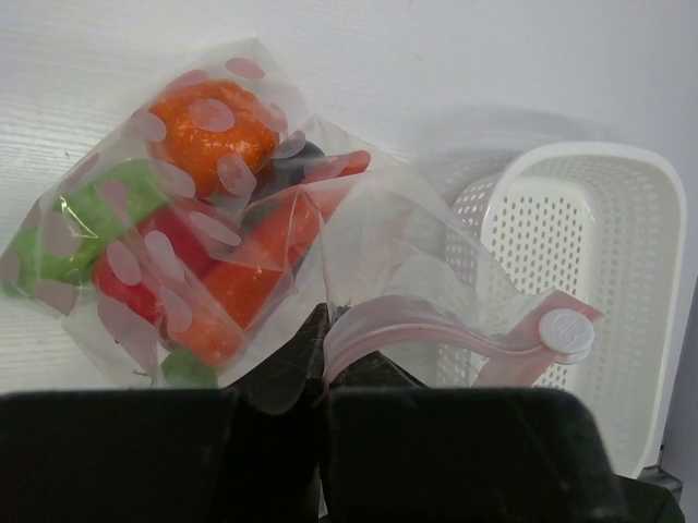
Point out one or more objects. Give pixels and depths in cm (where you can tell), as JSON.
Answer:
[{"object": "orange pumpkin", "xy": [213, 131], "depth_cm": 24.7}, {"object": "zip-top bag", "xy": [360, 234]}, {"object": "pink zipper strip", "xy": [436, 327]}, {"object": "white slider", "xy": [567, 332]}]

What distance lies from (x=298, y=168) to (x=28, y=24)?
0.188 metres

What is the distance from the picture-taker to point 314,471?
6.6 centimetres

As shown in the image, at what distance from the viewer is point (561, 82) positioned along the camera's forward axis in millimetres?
417

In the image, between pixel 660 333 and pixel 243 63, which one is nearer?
pixel 243 63

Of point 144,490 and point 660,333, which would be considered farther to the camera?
point 660,333

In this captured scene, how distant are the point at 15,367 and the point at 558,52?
0.526 metres

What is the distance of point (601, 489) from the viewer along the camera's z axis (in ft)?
0.094

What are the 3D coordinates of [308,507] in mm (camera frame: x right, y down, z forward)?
(-8, 43, 75)

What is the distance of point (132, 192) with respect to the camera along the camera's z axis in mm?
241

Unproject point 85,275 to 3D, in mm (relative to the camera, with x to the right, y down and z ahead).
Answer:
(-156, 4, 248)

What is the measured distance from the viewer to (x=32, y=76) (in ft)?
0.861

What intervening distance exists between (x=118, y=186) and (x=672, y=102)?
570mm

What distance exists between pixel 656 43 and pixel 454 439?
0.589 metres

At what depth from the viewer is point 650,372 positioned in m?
0.429

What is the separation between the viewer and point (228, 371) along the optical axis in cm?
23.4

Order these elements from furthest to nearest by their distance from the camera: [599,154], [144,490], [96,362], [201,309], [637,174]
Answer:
[637,174], [599,154], [96,362], [201,309], [144,490]

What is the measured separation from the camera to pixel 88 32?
0.883 feet
